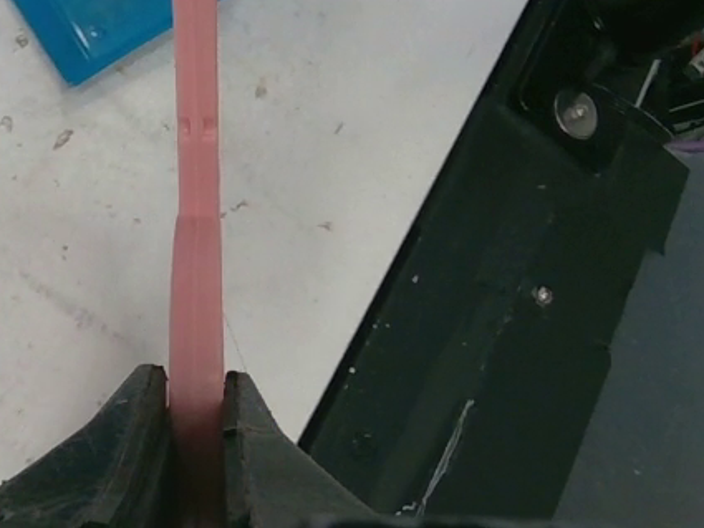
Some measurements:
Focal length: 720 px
> Depth estimate for point <582, 447>, please. Measure in inches.
Around 15.4 in.
> Find the distance between point <444, 42> and the camera. Measure in inches.
Looks like 15.7 in.
> Estimate the real-world distance between point <617, 255> and point <130, 19>. Measure in inches.
Straight line: 11.4 in.
> distance from point <347, 123> to point <337, 452> in inches?
approx 6.2 in
> How far into the scene is point <101, 43>, counting from the camera in inches?
Close to 11.9 in.
> Which is more close to camera, point <337, 452> or point <617, 255>?
Going with point <337, 452>.
> Of point <347, 123> and point <130, 19>, which lies nearer to the camera?
The nearer one is point <130, 19>.
